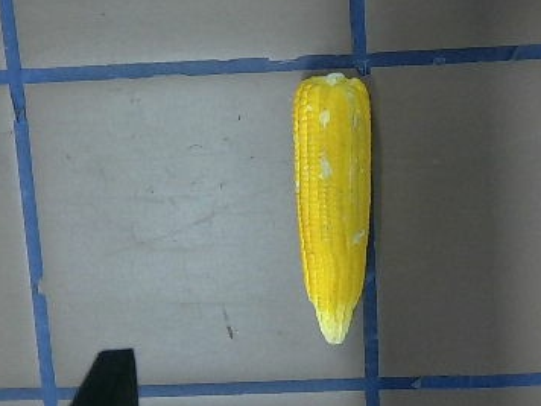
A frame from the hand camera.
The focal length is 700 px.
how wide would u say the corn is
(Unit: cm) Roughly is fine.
Roughly 5cm.
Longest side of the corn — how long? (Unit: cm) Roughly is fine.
Approximately 18cm.
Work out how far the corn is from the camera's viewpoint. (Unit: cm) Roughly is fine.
Close to 43cm.
